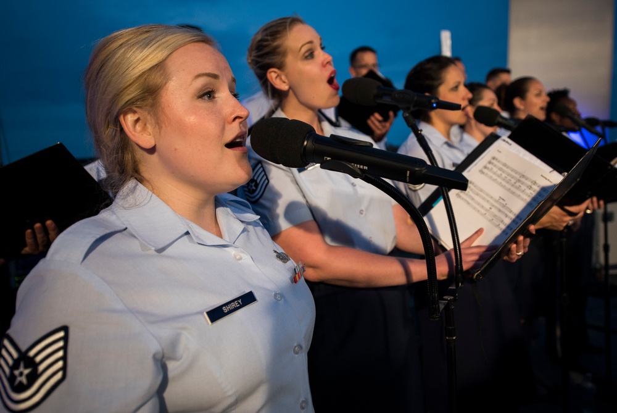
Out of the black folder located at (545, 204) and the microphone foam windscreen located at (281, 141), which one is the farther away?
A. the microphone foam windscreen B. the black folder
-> B. the black folder
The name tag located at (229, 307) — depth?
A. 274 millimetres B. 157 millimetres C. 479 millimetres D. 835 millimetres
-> D. 835 millimetres
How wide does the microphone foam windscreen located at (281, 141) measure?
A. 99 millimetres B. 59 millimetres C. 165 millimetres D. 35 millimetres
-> B. 59 millimetres
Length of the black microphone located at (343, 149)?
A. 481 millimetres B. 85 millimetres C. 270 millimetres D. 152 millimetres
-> C. 270 millimetres
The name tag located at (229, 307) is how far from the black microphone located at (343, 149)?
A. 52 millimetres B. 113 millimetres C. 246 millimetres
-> C. 246 millimetres
